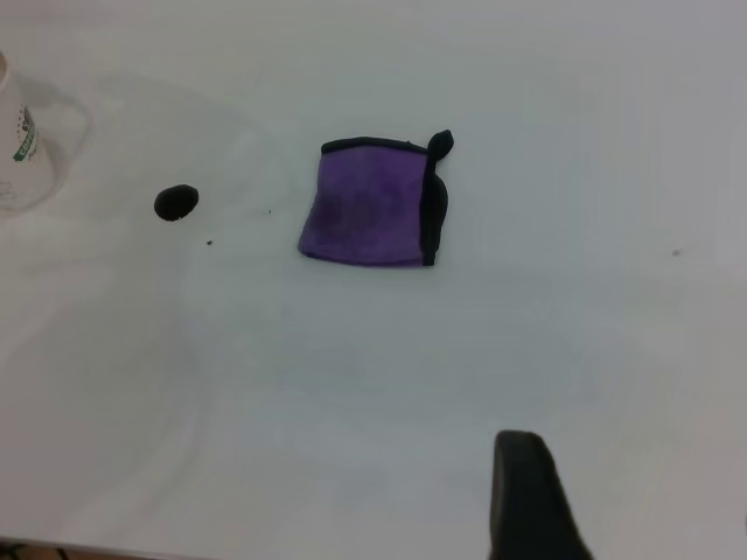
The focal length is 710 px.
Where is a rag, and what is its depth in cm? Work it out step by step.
Pixel: (368, 210)
Endpoints: (317, 190), (447, 202)
Size in pixels = √((447 − 317)² + (202 − 190)²) = 131 px
Actual size ≈ 11.0 cm
Distance from the camera = focal length × actual size ÷ size in pixels = 710 × 11.0 ÷ 131 = 59.6 cm
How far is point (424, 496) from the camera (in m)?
0.473
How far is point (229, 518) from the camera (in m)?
0.472
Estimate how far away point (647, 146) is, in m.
0.599
